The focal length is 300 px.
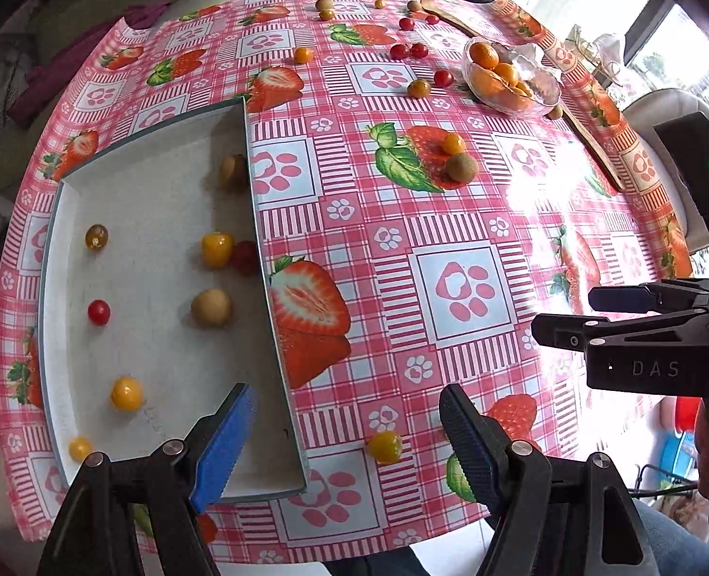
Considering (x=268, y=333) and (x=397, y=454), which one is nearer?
(x=397, y=454)

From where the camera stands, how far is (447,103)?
265 millimetres

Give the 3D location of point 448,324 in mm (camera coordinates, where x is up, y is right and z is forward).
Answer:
(-25, 66, 201)

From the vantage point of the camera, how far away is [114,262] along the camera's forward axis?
18.9 cm

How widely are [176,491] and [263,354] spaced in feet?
0.439

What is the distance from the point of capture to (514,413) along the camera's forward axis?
187mm

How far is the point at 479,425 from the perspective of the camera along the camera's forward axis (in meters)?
0.080

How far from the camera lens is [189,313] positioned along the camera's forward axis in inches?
7.25

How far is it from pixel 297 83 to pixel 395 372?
293 millimetres

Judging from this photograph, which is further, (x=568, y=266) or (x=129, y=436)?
(x=568, y=266)

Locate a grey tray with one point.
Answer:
[253, 181]

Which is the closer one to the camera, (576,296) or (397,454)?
(397,454)

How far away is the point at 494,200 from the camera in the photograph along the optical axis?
0.766 ft

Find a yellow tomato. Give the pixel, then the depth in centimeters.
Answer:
(384,446), 16.1 centimeters

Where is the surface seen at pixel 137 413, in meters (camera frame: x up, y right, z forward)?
(-0.089, -0.158, 0.160)

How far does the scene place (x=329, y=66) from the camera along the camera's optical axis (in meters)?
0.270

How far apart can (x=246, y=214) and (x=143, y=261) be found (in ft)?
0.302

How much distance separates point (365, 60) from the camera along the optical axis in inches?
10.94

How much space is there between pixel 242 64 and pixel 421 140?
9.30 inches

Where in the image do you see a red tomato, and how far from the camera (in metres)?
(98, 312), 0.162 metres

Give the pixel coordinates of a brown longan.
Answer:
(210, 307)
